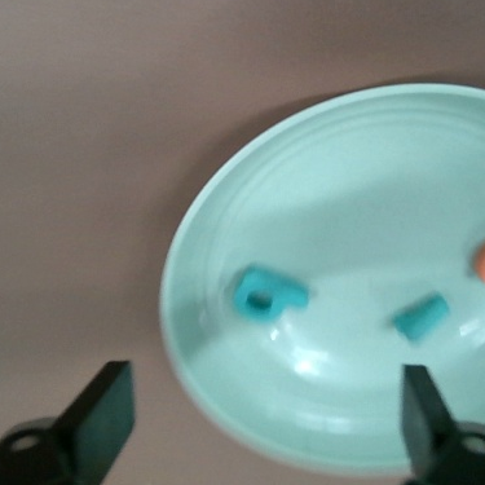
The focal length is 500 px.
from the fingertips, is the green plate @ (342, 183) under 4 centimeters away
nope
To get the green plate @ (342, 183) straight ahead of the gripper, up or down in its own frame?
up
